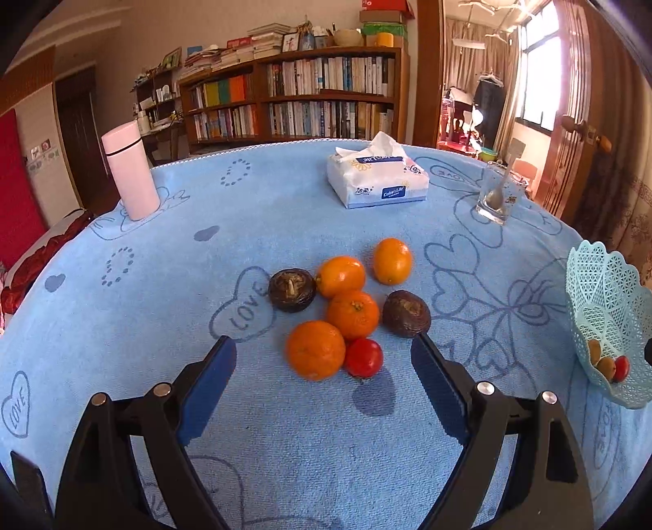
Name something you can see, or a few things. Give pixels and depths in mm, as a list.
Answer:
- spoon (494, 196): 290 mm
- small red tomato (364, 358): 154 mm
- pink flask (130, 175): 277 mm
- tissue pack (377, 177): 296 mm

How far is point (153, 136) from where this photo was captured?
1.442 metres

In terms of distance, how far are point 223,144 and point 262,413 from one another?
1.904 m

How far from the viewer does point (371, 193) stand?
0.987ft

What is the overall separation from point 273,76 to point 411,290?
4.921 feet

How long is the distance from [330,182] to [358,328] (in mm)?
250

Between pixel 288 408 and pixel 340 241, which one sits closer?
pixel 288 408

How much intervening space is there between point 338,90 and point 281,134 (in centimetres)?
46.1

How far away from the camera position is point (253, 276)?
0.230 metres

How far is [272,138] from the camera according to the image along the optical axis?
1364mm

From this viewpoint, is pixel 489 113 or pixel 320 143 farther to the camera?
pixel 489 113

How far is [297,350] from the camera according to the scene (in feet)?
0.495

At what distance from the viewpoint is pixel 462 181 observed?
382mm

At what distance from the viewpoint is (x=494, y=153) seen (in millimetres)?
3147

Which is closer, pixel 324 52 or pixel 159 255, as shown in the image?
pixel 159 255

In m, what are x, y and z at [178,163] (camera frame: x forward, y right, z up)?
(0.408, -0.289, 0.211)

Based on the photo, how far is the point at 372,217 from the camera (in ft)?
0.973

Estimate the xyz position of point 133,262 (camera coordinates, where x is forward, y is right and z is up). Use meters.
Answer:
(0.236, -0.226, 0.008)
